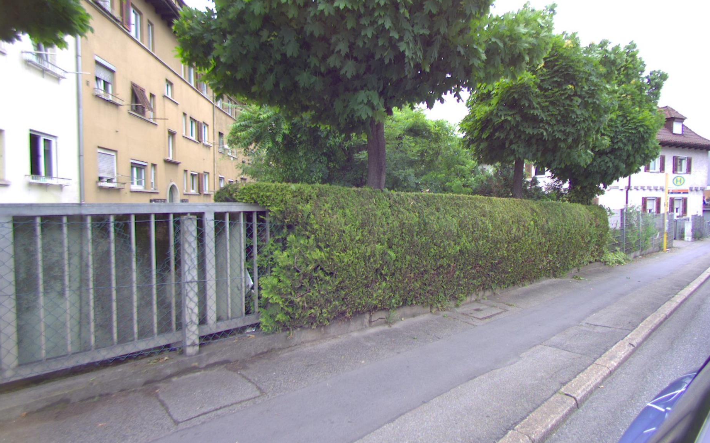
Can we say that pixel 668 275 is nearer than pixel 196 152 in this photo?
Yes

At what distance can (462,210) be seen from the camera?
5595 millimetres

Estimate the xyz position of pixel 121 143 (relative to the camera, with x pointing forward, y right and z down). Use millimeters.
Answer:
(14185, -8710, -2791)

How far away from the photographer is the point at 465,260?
565cm

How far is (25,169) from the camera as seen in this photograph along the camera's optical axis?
954cm

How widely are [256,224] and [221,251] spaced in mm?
392

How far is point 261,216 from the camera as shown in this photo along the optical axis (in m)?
3.61

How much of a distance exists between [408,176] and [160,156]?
40.0ft

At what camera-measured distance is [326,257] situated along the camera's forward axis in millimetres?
3818

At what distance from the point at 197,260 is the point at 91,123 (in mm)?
12300

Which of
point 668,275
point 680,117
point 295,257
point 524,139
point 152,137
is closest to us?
point 295,257

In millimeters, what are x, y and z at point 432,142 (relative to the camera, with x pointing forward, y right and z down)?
(13067, 2662, -2587)

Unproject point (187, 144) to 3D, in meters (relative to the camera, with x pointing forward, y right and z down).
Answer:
(20.68, -9.12, -4.01)

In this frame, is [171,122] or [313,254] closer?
[313,254]

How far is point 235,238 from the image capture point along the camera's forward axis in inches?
141

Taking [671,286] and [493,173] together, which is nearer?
[671,286]

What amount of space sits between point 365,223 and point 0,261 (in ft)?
9.77

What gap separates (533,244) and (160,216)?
20.7ft

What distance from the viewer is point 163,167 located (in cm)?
1777

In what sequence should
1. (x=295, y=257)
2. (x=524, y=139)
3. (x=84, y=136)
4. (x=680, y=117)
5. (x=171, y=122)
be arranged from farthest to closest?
(x=680, y=117) → (x=171, y=122) → (x=84, y=136) → (x=524, y=139) → (x=295, y=257)

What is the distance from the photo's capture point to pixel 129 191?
48.5ft

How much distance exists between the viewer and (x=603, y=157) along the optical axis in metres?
9.71

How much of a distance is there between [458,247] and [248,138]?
30.4 feet
